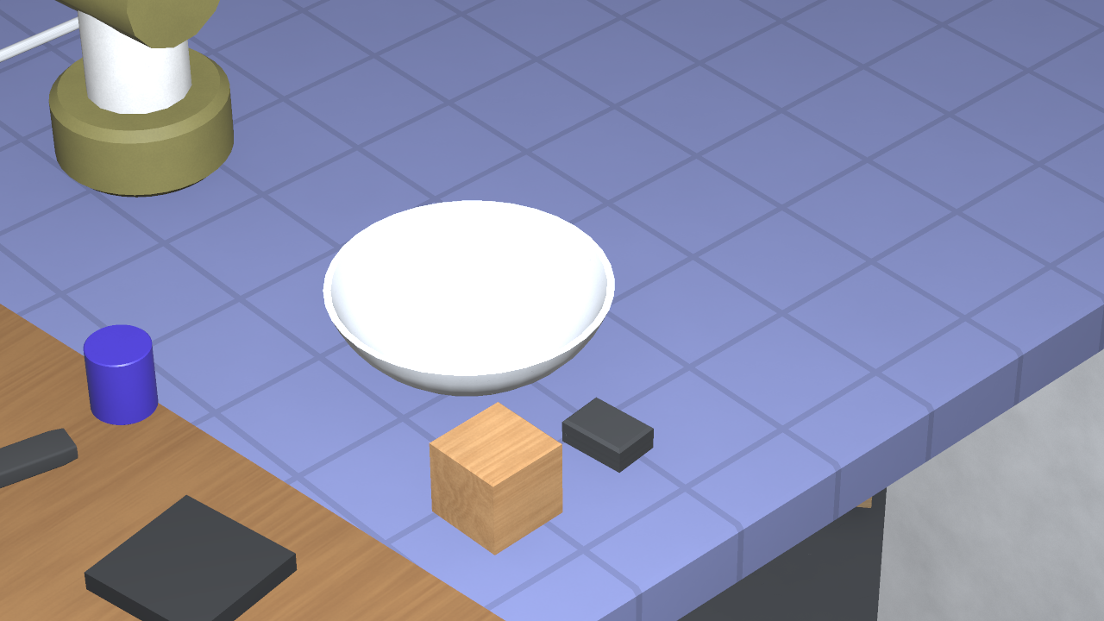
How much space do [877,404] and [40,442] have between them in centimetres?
33.1

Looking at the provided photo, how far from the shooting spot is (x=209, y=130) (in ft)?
4.573

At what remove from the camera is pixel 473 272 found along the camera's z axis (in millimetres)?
1338

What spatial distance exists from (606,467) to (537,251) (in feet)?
0.394

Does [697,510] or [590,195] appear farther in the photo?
[590,195]

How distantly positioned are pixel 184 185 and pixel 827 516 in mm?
329

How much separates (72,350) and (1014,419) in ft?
3.350

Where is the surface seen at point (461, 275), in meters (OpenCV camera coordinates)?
(-0.038, -0.015, 1.337)

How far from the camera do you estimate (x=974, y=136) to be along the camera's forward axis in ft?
4.696

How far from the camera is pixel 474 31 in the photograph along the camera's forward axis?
150.4cm

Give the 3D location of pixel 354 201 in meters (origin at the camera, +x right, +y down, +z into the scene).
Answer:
(-0.086, -0.047, 1.396)

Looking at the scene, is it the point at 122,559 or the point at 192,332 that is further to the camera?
the point at 192,332

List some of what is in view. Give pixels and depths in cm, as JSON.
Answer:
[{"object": "tile", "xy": [191, 567], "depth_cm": 119.5}, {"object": "bowl", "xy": [469, 296], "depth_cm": 133.4}]

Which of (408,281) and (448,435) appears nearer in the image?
(448,435)

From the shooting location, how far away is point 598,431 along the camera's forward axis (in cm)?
125.0

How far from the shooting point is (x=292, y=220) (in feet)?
4.544

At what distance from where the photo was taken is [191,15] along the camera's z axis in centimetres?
136.5

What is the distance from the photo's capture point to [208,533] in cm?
121.0
